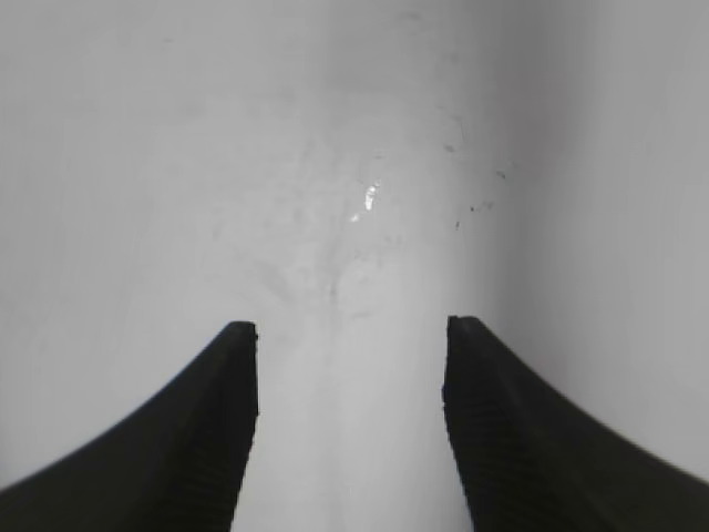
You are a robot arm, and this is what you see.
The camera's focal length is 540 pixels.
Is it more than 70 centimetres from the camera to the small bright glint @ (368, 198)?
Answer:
Nope.
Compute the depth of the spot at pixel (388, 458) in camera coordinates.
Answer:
The spot at pixel (388, 458) sits about 31.8 centimetres away.
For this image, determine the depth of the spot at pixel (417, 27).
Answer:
The camera is 24.6 centimetres from the spot at pixel (417, 27).
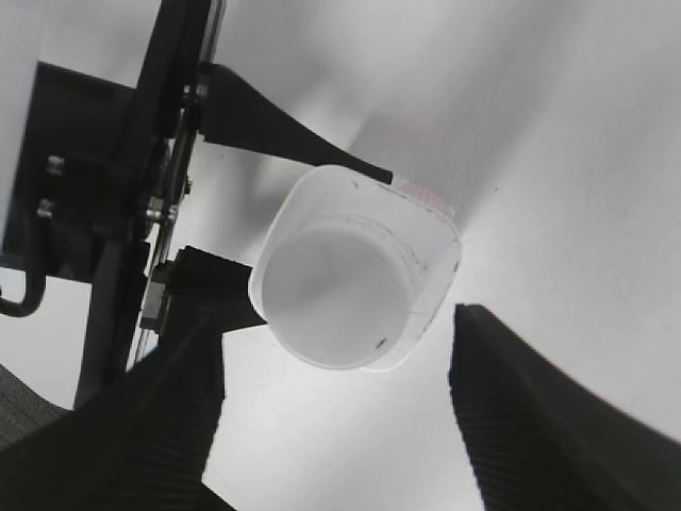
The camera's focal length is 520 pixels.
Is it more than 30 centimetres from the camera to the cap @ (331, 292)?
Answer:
Nope.
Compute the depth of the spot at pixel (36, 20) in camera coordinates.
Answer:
The spot at pixel (36, 20) sits about 9.5 centimetres away.
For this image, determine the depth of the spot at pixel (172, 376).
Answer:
The camera is 8.8 centimetres from the spot at pixel (172, 376).
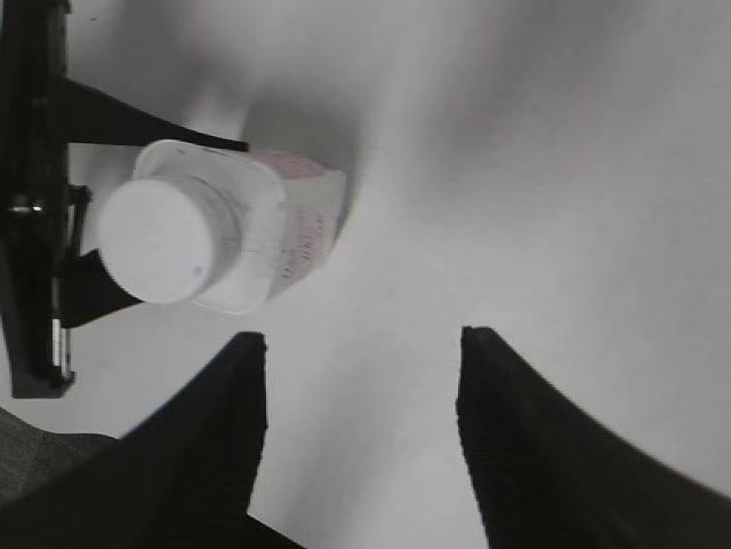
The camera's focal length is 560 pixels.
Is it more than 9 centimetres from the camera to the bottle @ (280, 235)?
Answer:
Yep.
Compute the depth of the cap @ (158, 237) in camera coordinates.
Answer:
The cap @ (158, 237) sits about 17.0 centimetres away.
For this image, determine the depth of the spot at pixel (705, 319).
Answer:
The camera is 25.5 centimetres from the spot at pixel (705, 319).
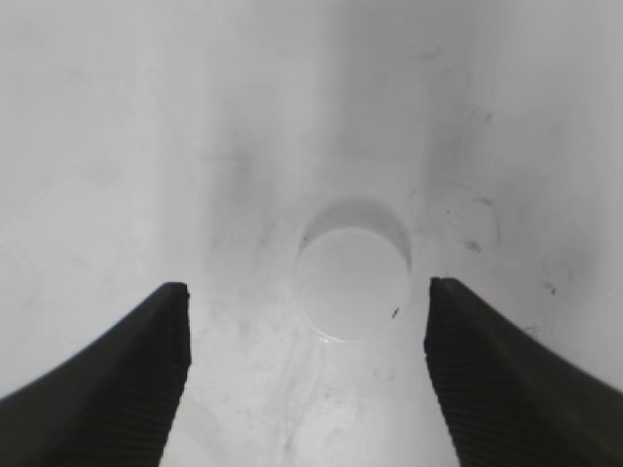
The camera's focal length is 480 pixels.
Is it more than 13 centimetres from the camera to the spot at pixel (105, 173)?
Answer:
Yep.
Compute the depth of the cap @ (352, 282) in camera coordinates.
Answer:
The cap @ (352, 282) sits about 16.2 centimetres away.
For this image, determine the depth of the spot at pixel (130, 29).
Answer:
The camera is 15.7 centimetres from the spot at pixel (130, 29).
